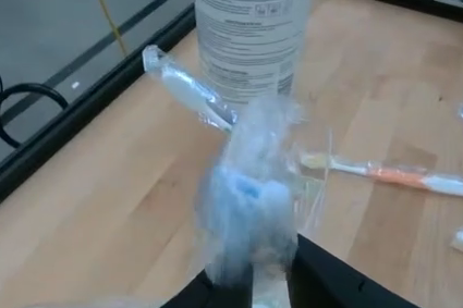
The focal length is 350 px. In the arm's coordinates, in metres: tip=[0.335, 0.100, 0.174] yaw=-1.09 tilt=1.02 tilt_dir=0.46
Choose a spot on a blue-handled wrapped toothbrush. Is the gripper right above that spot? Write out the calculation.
Blue-handled wrapped toothbrush: pixel (247, 218)
Going straight down, the gripper lands at: (266, 245)
Gap right in the picture ≈ -0.008 m
Gap up in the picture ≈ -0.006 m, after correcting for the viewing angle (in raw pixels, the point is above the landing spot)
Picture right, in the arm's axes = (cos(yaw), sin(yaw)) = (cos(-1.09), sin(-1.09)) = (0.462, -0.887)
Picture up, in the arm's axes = (-sin(yaw), cos(yaw)) = (0.887, 0.462)
Move = gap right × picture right + gap up × picture up = -0.008 × (0.462, -0.887) + (-0.006) × (0.887, 0.462) = (-0.009, 0.004) m
New position = tip + move = (0.335, 0.100) + (-0.009, 0.004) = (0.326, 0.104) m
Length of the move = √((-0.009)² + 0.004²) = 0.010 m
Lined up (within 0.02 m)? 0.010 < 0.02, so yes
